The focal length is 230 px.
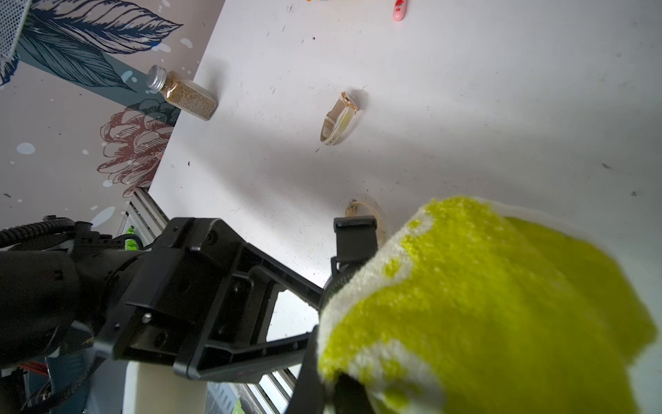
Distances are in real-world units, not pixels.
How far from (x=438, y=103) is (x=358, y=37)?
17.0cm

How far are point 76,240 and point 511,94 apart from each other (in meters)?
0.415

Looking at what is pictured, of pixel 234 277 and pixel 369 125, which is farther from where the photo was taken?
pixel 369 125

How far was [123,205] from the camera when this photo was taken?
643 mm

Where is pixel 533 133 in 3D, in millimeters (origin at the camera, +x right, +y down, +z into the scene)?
(214, -69, 242)

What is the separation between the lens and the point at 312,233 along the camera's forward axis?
354mm

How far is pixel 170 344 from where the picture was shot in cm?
11.4

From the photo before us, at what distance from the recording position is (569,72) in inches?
9.24

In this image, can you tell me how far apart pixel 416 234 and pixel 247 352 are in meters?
0.099

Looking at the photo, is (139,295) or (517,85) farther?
(517,85)

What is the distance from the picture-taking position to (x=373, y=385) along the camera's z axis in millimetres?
63

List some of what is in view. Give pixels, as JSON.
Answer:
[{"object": "watch", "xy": [369, 207]}]

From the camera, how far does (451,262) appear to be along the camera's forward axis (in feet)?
0.229

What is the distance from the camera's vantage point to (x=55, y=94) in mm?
469

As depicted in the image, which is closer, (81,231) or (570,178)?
(81,231)

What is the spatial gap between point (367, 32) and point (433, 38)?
0.103 metres

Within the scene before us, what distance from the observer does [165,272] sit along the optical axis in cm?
11.0

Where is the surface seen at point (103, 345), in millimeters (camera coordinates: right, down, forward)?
(-94, 55, 97)
